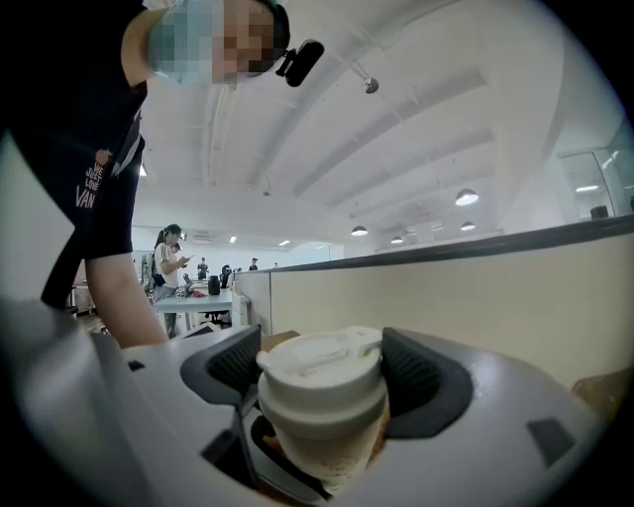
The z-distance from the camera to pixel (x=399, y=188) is 157 inches.
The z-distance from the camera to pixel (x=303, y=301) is 21 inches.
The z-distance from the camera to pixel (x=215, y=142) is 84 inches.
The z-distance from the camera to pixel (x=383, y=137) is 97 inches.
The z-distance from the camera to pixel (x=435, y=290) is 8 inches.
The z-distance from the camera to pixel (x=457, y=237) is 165 inches.
